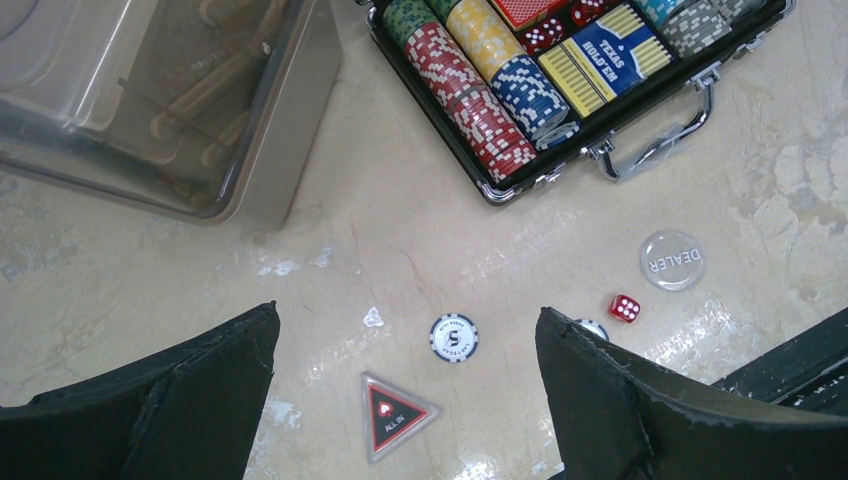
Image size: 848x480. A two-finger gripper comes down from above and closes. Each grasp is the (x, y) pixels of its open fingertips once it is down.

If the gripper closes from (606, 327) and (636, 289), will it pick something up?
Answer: Yes

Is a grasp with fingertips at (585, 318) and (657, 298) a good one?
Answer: Yes

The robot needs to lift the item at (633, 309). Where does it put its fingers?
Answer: [[599, 294], [645, 322]]

